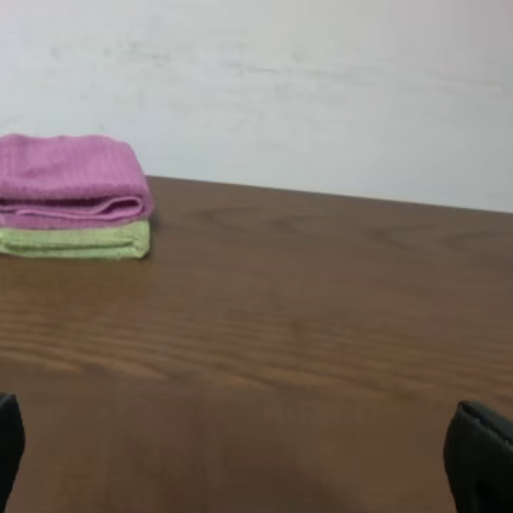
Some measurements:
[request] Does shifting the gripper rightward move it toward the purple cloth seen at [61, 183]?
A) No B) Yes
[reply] A
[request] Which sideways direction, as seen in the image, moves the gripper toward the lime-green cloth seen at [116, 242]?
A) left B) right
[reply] A
